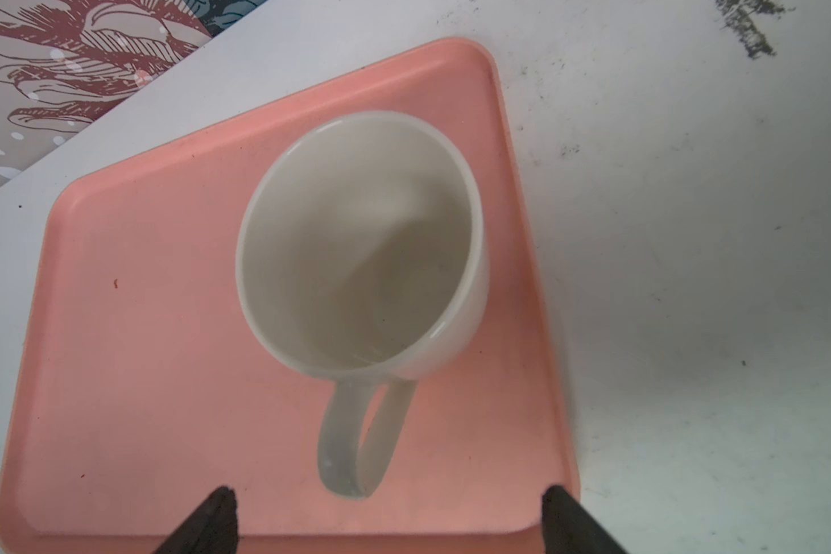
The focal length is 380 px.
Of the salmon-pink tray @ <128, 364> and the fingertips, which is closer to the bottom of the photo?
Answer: The fingertips are closer to the bottom edge than the salmon-pink tray @ <128, 364>.
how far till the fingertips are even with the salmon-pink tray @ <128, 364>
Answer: Around 6.4 inches forward.
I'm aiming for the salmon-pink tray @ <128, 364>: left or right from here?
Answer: From what I can see, left.
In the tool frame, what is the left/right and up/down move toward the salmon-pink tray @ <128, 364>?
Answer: Move the gripper 7.3 inches left and 3.3 inches down.
